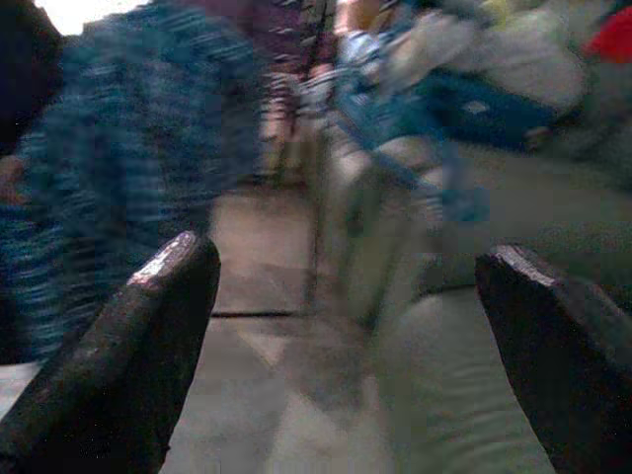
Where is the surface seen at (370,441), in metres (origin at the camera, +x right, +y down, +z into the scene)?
(0.114, 0.449, 0.844)

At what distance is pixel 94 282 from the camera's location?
375 millimetres

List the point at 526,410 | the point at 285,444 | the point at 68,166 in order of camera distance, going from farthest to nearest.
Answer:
the point at 285,444 → the point at 68,166 → the point at 526,410

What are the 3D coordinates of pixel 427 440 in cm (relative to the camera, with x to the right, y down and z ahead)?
(14.6, 27.9, 52.6)

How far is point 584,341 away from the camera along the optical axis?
0.063 metres

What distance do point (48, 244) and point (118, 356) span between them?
0.329m

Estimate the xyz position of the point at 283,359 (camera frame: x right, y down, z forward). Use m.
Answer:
(-0.084, 0.316, 0.981)

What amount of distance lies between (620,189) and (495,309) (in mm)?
1026

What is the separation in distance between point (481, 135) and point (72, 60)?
2.859 ft

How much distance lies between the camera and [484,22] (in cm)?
86.2

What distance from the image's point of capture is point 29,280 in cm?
32.8

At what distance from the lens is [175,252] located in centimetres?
8.2

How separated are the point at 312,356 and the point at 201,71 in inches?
30.81

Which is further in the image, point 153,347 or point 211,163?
point 211,163

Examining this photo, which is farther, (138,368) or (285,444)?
(285,444)

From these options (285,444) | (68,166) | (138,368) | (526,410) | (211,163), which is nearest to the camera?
(138,368)

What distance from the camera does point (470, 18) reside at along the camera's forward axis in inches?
33.46

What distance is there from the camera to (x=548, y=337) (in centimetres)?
7.2

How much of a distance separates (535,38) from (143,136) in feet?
3.112

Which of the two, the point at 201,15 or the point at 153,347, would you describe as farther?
the point at 201,15

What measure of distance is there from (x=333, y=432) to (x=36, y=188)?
0.766 meters

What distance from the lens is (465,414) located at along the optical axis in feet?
1.611

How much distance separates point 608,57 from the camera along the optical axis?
97.3cm
